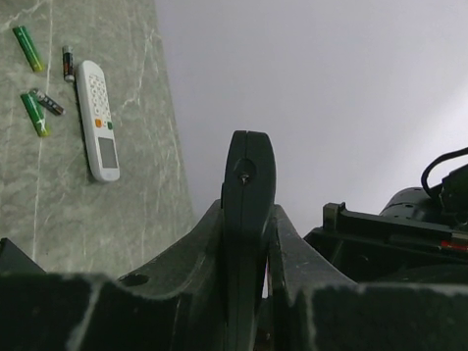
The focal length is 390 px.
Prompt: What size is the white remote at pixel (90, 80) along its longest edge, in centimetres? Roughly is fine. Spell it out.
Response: fourteen centimetres

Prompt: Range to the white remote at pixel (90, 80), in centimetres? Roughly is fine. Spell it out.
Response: forty-four centimetres

